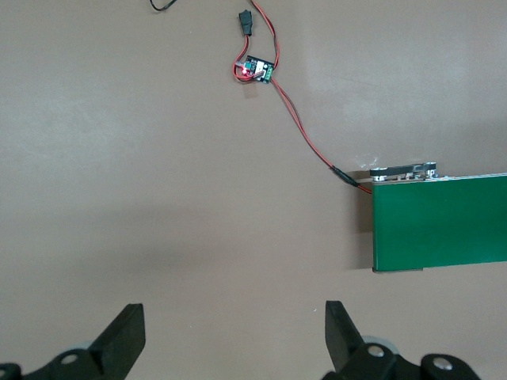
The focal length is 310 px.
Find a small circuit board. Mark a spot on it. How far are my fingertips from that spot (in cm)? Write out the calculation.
Where the fingertips would meet: at (236, 309), depth ~ 16.4 cm
Small circuit board: at (254, 65), depth ~ 52.6 cm
Forward = object depth - fingertip depth = 52.6 - 16.4 = 36.2 cm
Right of the fingertips ~ 0.8 cm
Down from the fingertips ~ -28.3 cm
Total distance = sqrt(forward**2 + right**2 + down**2) = sqrt(36.2**2 + 0.8**2 + (-28.3)**2) = 46.0 cm
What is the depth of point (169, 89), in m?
0.54
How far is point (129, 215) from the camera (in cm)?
57.4
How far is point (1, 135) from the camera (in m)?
0.55
